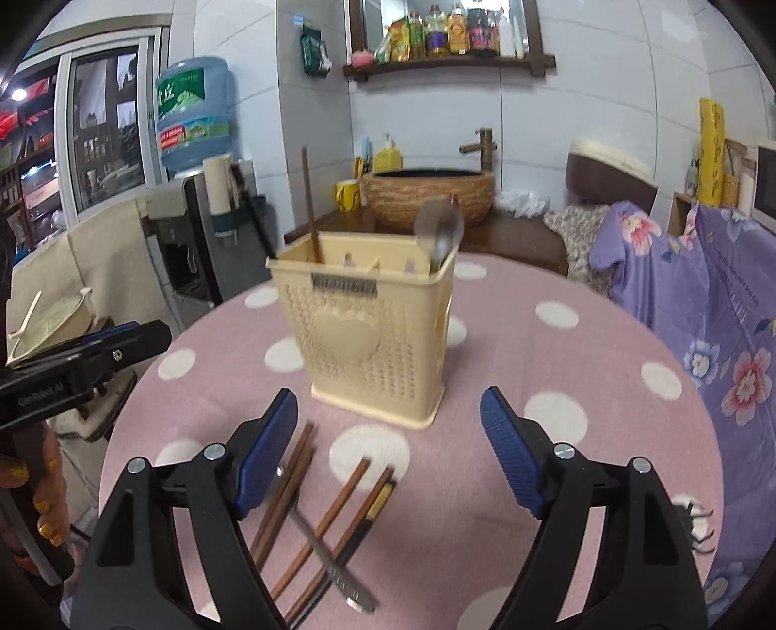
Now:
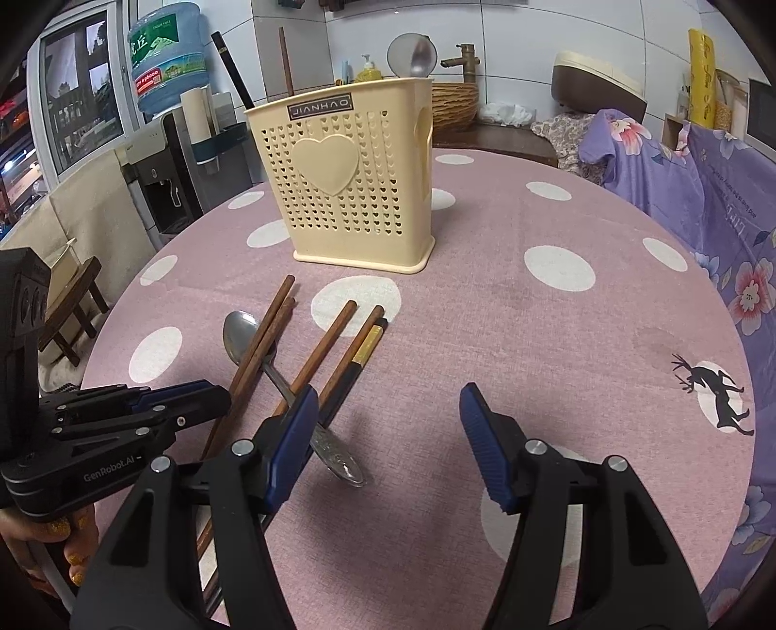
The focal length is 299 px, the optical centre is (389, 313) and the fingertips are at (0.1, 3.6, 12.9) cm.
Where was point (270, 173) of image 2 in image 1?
[291, 321]
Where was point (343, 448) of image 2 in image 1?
[358, 585]
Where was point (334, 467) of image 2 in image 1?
[350, 597]
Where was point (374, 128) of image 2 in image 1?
[396, 315]
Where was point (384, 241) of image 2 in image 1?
[398, 400]
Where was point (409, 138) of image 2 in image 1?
[428, 331]
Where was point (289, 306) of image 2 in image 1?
[309, 454]
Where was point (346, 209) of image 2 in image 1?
[364, 371]
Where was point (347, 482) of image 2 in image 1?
[362, 608]
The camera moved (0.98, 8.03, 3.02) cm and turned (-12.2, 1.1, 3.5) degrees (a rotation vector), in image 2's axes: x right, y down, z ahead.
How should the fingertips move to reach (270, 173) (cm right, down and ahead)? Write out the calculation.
Match in image 1: (291, 321)
Lens distortion: too large to triangulate
Depth ≈ 21.7 cm
Right of the camera ≈ -9.9 cm
Down from the camera ≈ -11.7 cm
From the fingertips = (right, down, depth) − fingertips = (-9.9, -11.7, 21.7) − (0.1, 3.6, 12.9) = (-10.0, -15.3, 8.8) cm
Is that point where the fingertips would close? no
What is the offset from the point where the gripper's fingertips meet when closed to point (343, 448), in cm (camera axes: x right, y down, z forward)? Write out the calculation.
Match in image 1: (358, 585)
Lens distortion: too large to triangulate
Depth ≈ 13.9 cm
Right of the camera ≈ -2.3 cm
Down from the camera ≈ 6.9 cm
From the fingertips = (right, down, depth) − fingertips = (-2.3, 6.9, 13.9) − (0.1, 3.6, 12.9) = (-2.4, 3.3, 1.0) cm
Is that point where the fingertips would close? no
